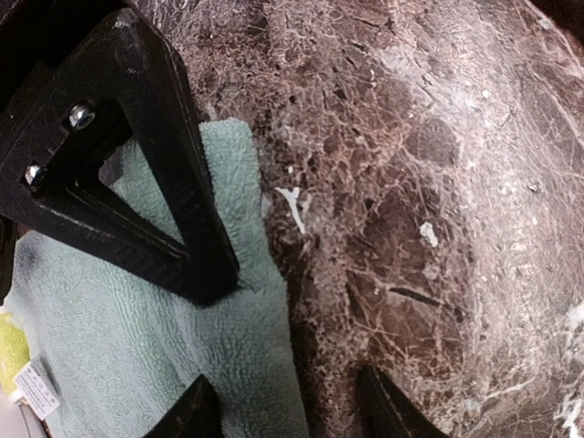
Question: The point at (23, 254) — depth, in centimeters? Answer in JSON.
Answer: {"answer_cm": 13.4}

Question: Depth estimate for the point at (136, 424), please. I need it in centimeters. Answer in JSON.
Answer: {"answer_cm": 10.7}

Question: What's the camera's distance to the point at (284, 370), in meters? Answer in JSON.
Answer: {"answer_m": 0.089}

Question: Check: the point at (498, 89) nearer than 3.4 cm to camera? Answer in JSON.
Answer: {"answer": false}

